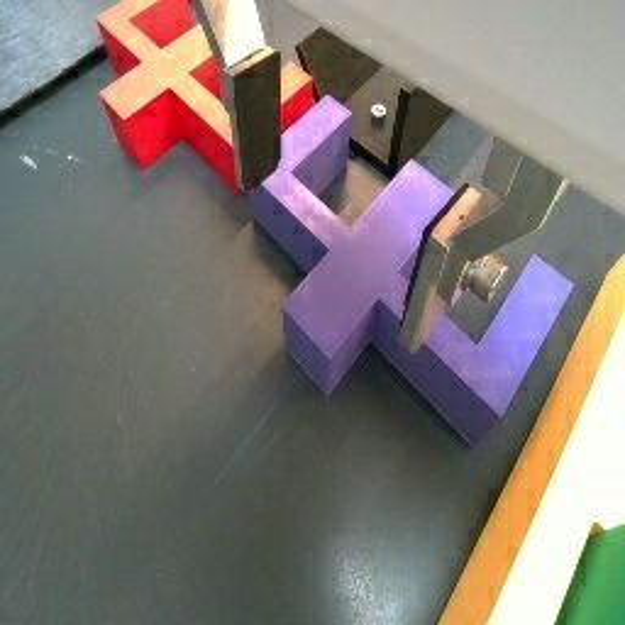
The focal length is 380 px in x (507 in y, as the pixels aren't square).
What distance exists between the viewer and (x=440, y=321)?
0.170m

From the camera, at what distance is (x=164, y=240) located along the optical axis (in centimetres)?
22.9

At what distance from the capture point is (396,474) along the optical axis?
0.569 ft

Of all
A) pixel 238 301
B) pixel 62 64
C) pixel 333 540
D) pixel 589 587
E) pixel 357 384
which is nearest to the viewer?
pixel 589 587

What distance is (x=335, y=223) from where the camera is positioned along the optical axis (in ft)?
0.634

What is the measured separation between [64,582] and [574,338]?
0.845ft

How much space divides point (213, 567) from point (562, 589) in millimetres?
124

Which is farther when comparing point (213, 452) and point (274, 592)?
point (213, 452)

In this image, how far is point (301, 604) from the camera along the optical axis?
0.153 m

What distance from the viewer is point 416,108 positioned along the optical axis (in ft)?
0.723

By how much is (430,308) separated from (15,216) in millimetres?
255

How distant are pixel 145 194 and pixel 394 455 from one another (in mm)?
192

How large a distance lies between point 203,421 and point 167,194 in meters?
0.121

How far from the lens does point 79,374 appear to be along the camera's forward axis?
195mm

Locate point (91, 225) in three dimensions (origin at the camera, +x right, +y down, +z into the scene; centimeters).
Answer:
(-13.2, -4.1, 23.5)

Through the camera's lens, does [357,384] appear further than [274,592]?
Yes

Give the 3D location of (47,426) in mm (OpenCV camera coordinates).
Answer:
(-125, 40, 184)

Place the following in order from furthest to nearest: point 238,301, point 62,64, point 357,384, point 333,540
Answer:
1. point 62,64
2. point 238,301
3. point 357,384
4. point 333,540

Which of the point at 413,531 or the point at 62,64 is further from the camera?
the point at 62,64

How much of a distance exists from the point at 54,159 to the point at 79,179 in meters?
0.026

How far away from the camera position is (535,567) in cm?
10.9

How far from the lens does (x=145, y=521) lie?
0.166 metres

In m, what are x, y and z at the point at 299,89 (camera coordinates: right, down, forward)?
(-0.004, -0.106, 0.238)
